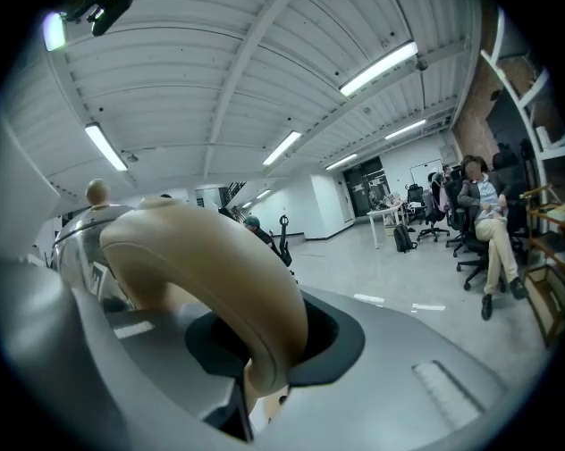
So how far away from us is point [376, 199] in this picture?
That's 7.9 feet.

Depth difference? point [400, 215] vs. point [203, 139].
2.5 feet behind.

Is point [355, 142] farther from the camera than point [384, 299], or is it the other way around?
Point [355, 142], by depth.

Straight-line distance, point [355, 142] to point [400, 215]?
About 8.4 feet.

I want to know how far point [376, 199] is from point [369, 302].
About 6.8 feet.

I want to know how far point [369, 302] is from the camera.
The depth is 3.9 feet.

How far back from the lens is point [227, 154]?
I'd say 9.3 feet.

